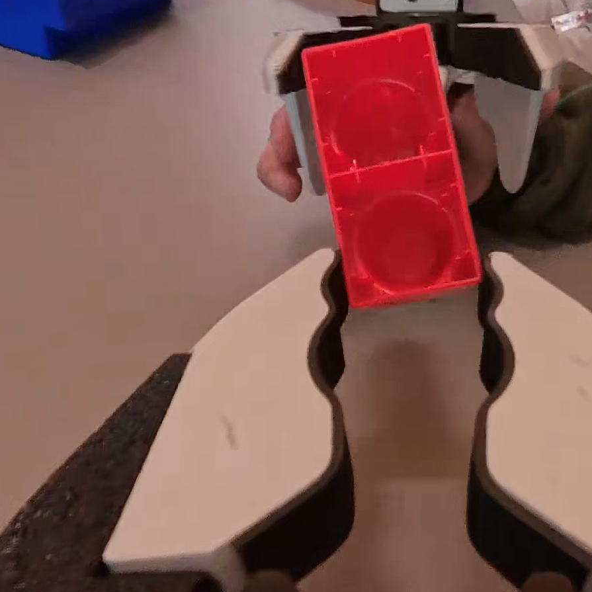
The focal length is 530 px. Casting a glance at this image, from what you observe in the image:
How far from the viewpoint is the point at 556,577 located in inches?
2.12

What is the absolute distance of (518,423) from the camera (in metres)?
0.073

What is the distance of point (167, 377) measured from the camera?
94 mm

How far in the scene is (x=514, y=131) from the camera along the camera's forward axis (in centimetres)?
18.7

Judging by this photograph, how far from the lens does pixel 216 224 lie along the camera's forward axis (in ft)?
1.026

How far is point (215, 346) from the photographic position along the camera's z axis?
0.099 m

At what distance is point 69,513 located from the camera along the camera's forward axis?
0.074m

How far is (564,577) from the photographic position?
0.176ft

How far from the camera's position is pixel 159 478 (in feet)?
0.250
